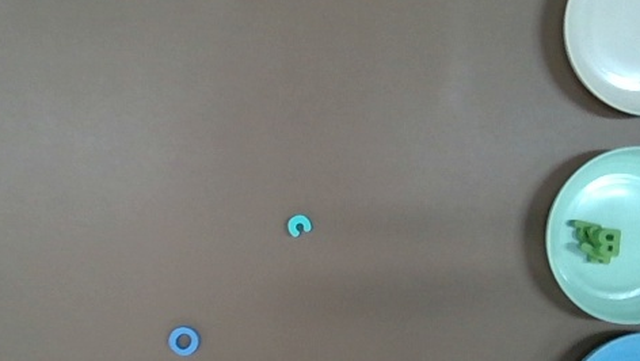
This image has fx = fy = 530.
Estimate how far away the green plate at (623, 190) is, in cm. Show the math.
Real span ≈ 19.1 cm
Edge pixels: (612, 151), (612, 320)
Apparent span = 320 - 151 = 169 px
Depth = focal length · real span / apparent span = 530 · 19.1 / 169 = 59.9 cm
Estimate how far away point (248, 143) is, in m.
0.588
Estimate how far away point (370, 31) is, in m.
0.584
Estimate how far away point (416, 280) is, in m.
0.602
